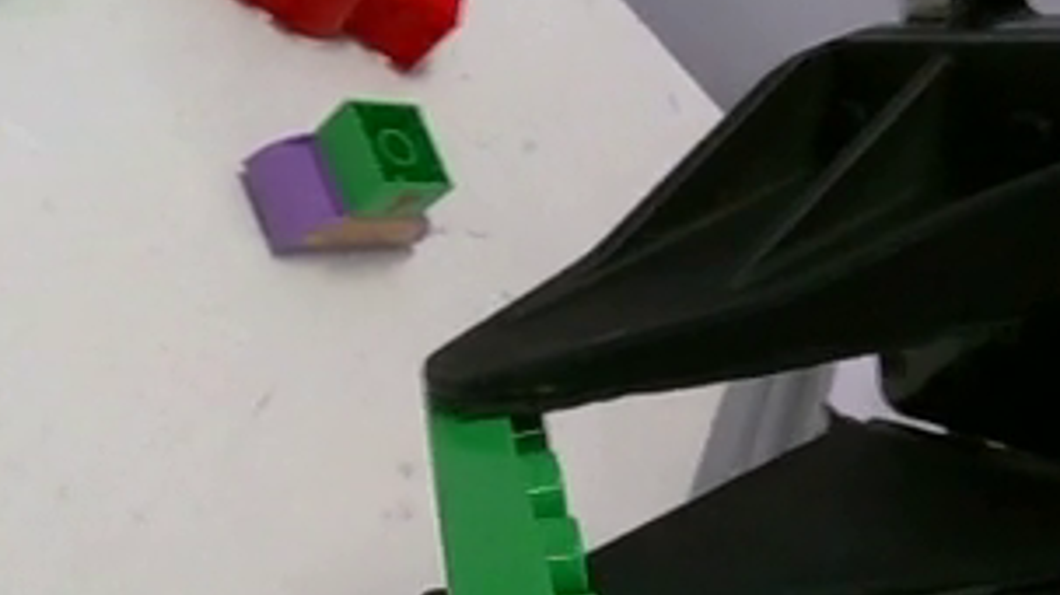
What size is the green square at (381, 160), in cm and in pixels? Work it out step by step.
True size ≈ 3.7 cm
Opposite edges: (361, 104), (401, 212)
Apparent size = sqrt((401 - 361)^2 + (212 - 104)^2) = 115 px
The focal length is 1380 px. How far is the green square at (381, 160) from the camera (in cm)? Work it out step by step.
Depth = focal length * true size / apparent size = 1380 * 3.7 / 115 = 44.4 cm
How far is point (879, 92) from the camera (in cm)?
18.3
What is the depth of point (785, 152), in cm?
18.8
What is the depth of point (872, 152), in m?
0.169
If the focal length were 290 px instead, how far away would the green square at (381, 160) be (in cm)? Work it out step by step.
Depth = focal length * true size / apparent size = 290 * 3.7 / 115 = 9.3 cm
